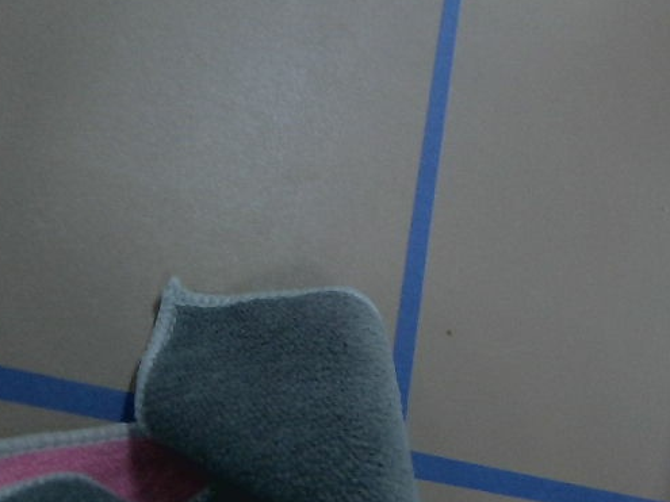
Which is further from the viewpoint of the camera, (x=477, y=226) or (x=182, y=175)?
(x=477, y=226)

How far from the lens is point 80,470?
19.7 cm

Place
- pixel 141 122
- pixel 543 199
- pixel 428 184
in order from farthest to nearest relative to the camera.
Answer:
pixel 543 199
pixel 428 184
pixel 141 122

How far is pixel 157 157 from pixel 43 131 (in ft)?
0.130

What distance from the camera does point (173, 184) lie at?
24.0 cm

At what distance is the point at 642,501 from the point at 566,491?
0.046 meters

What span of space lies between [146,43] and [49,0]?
38 millimetres

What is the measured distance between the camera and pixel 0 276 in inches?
8.13

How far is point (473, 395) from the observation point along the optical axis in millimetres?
266

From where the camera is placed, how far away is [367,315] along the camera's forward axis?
209 millimetres

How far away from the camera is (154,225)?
232mm

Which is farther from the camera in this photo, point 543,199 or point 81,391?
point 543,199

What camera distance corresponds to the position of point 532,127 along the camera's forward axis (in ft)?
1.081

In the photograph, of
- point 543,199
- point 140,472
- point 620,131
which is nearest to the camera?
point 140,472

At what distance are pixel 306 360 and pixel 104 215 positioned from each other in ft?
0.302

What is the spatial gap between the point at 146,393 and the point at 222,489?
40 mm

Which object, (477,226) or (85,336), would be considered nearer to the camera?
(85,336)

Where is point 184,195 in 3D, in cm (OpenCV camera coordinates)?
(-5.7, -2.1, 24.0)

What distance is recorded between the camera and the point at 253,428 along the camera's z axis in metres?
0.185

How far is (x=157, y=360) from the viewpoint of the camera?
0.215 metres

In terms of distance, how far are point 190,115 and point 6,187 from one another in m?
0.072

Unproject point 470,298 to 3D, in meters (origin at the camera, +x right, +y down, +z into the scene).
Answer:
(0.061, 0.021, 0.280)

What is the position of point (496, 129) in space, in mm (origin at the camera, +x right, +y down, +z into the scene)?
(82, -62, 318)
